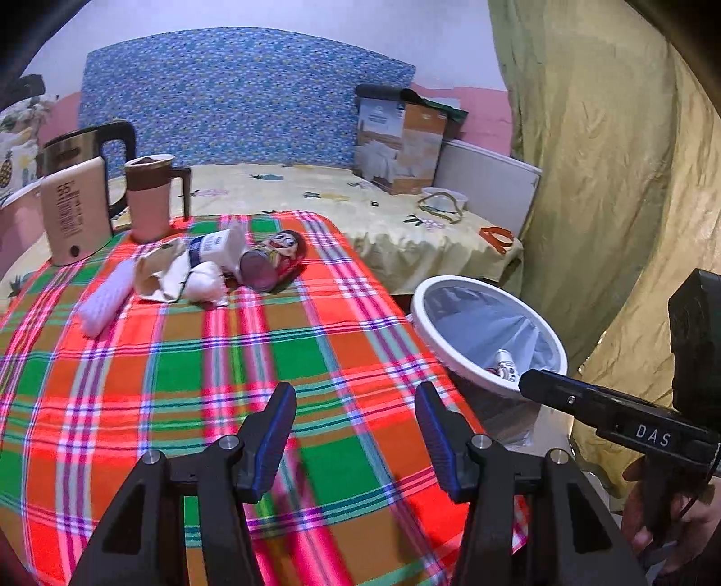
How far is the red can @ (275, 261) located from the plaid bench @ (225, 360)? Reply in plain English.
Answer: My estimate is 119 mm.
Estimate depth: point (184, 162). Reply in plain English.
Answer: 1059 mm or so.
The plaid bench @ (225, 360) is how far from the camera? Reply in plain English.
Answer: Looks like 213 mm.
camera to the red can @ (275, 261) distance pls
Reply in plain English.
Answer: It's about 280 mm away.
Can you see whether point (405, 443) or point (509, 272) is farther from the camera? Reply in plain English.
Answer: Point (509, 272) is farther.
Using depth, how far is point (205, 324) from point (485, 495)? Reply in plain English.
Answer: It's about 262 mm.
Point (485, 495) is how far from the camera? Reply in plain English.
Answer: 53 mm, roughly.
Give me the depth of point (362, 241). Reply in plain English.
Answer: It's 713 mm away.
